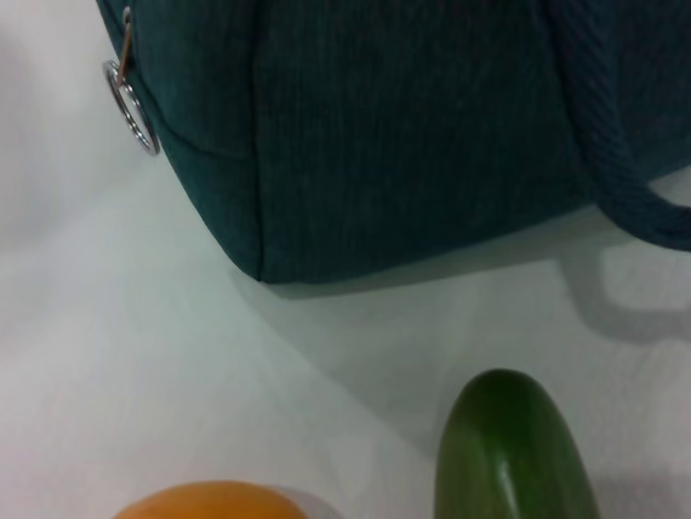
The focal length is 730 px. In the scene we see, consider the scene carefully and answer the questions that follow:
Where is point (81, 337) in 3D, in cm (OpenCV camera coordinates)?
(-9.7, 2.9, 27.1)

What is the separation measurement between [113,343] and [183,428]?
43mm

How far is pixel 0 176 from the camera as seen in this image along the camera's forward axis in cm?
30.1

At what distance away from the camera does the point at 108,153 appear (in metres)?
0.308

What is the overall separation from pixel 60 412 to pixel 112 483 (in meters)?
0.032

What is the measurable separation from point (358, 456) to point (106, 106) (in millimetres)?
185

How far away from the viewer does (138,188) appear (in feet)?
0.984

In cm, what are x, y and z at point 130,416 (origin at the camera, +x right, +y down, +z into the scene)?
(-7.6, 5.5, 25.9)

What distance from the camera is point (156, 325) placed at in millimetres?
273

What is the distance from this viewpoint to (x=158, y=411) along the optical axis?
25.9 cm

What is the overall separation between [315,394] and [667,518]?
12.1 cm

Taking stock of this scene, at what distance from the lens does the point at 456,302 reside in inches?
10.78

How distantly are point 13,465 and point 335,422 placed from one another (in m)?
0.111

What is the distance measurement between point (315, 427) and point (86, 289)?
103 millimetres

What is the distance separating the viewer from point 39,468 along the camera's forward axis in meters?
0.252

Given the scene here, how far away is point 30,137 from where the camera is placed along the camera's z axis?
1.017 ft

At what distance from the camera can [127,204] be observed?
296 millimetres

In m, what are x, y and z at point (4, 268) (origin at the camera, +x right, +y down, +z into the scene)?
(-0.131, 0.004, 0.283)
